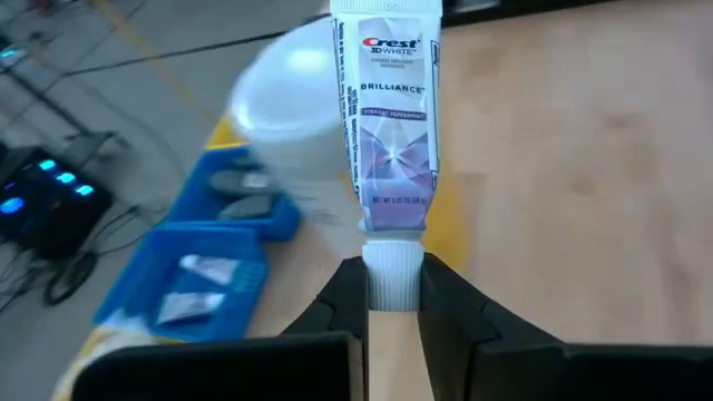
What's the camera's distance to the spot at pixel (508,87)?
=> around 42.8 centimeters
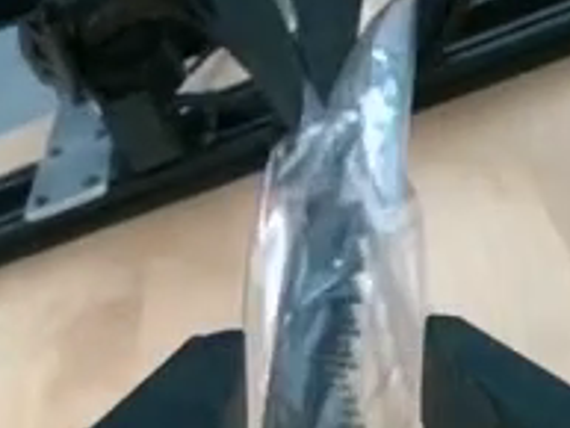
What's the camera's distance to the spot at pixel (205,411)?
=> around 8.0 centimeters
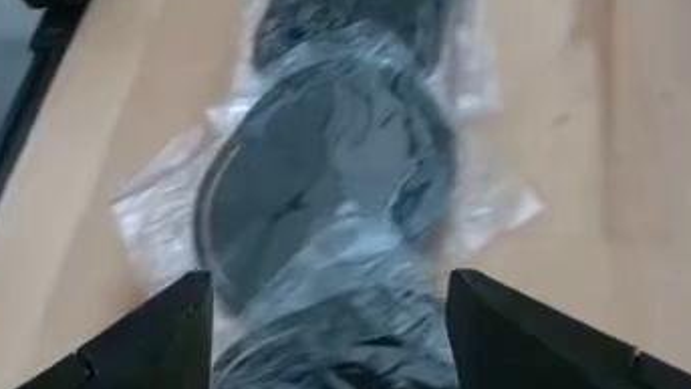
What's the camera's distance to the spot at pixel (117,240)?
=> around 24.0 centimeters
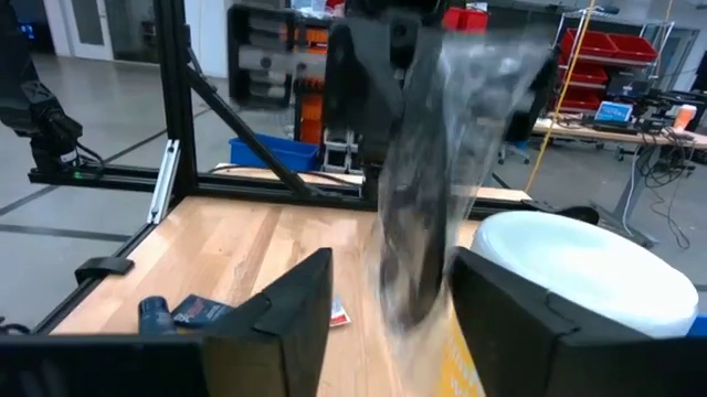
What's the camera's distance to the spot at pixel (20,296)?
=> around 151.2 centimeters
